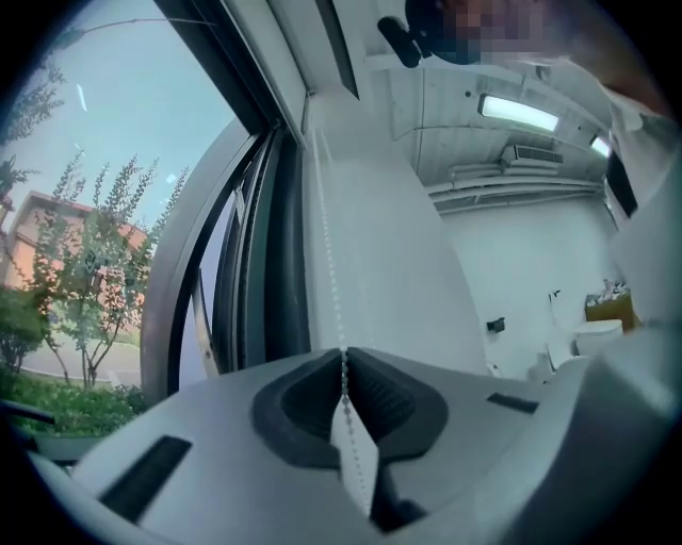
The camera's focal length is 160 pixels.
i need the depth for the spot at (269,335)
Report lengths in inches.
7.4
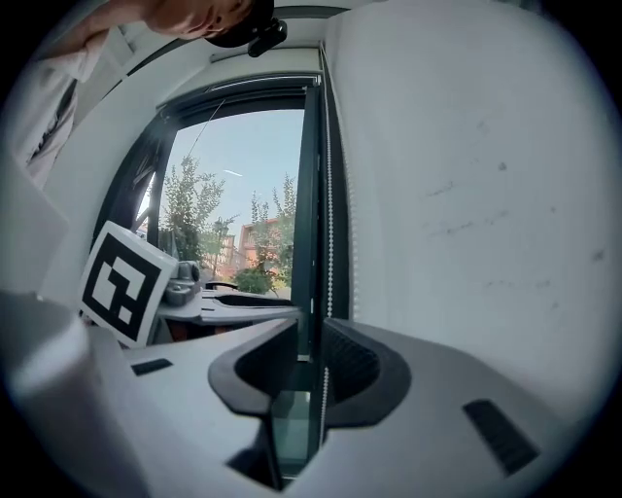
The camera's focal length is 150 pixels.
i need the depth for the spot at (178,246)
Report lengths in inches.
18.0
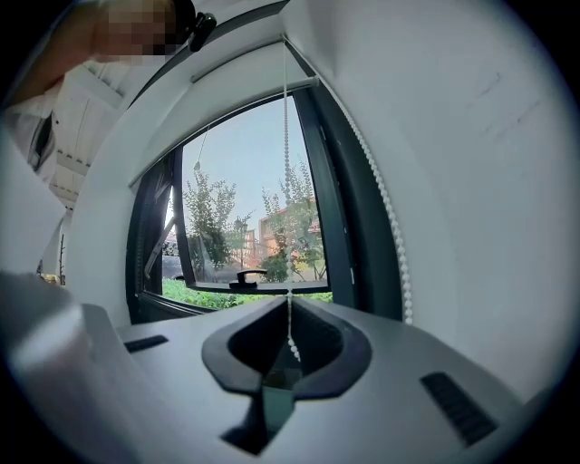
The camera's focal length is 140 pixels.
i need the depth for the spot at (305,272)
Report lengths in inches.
16.9
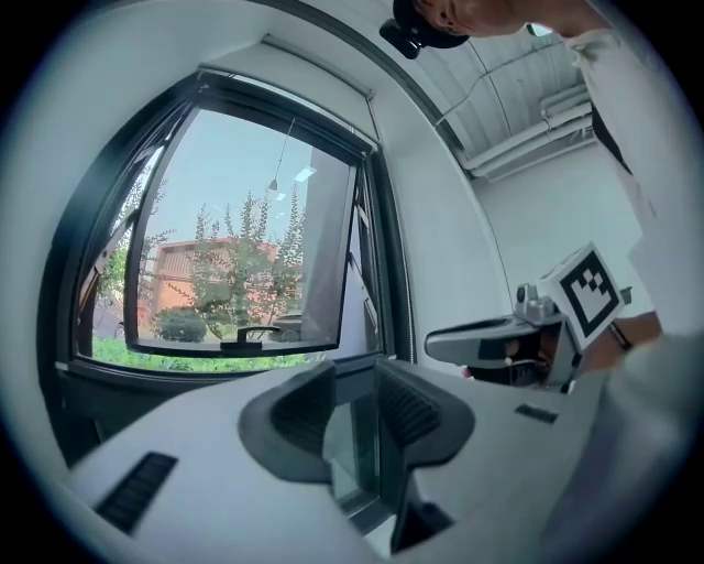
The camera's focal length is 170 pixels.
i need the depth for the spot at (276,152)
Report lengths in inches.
17.9
